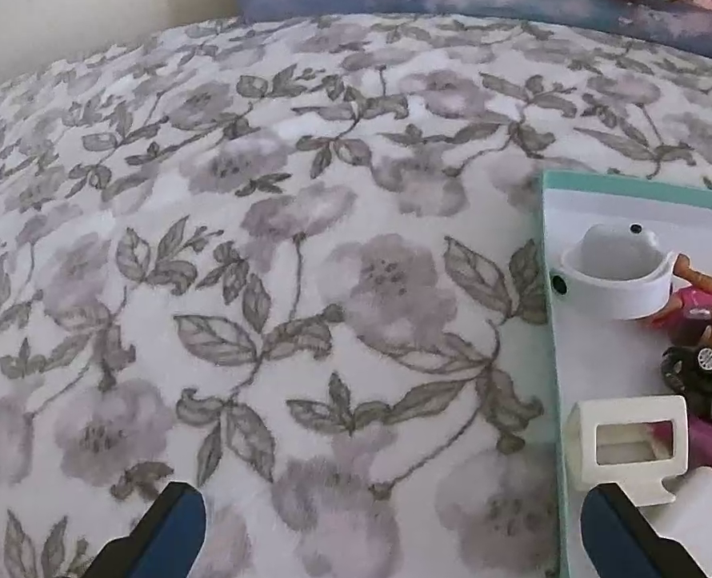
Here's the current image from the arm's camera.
Is the tray near 600,362 more than 0.11 metres from where the picture was taken? Yes or no? yes
From the camera's viewpoint, is the bedspread near 231,324 closer in than the surface at 125,16? Yes or no? yes
Now find how far the surface at 243,232 is from the bedspread near 231,324. Report lengths in metres. 0.066
